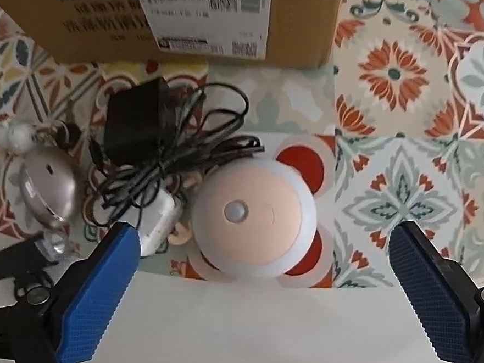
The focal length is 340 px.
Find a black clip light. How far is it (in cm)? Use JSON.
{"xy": [24, 258], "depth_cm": 17.8}
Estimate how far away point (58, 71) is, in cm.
25.7
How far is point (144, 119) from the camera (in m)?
0.197
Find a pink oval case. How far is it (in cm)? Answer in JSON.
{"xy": [46, 189], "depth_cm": 19.2}
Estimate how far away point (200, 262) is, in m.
0.200
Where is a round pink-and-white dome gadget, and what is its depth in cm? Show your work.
Pixel: (256, 221)
Endpoints: (195, 239), (314, 200)
Size in pixels = √((314 - 195)² + (239 - 200)²) = 125 px
Physical size ≈ 7.0 cm
Distance from the camera = focal length · physical size / size in pixels = 340 · 7.0 / 125 = 19.0 cm
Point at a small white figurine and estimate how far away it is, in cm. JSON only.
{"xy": [11, 136], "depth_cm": 21.1}
